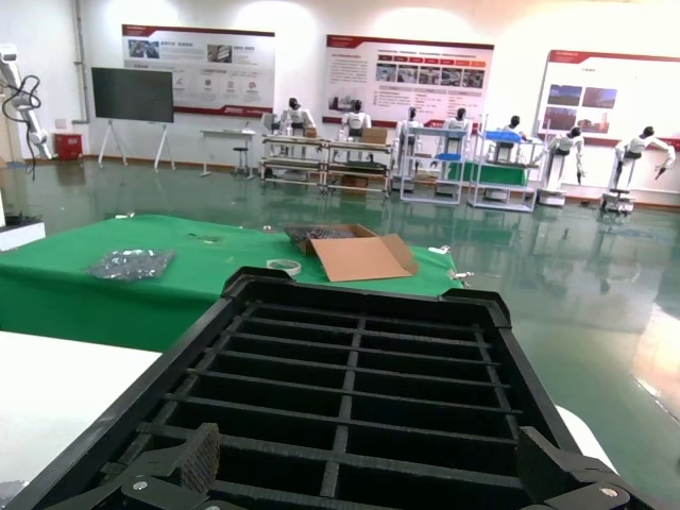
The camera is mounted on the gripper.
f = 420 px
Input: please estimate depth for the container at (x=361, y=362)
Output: 43.2 cm.
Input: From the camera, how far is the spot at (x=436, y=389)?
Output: 39.0 cm.
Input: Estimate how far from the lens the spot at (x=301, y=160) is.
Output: 610.8 cm.
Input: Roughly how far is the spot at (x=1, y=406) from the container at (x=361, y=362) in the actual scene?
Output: 42.6 cm.
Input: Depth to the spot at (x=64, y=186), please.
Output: 514.9 cm.
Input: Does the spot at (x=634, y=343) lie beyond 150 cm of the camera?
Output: Yep.
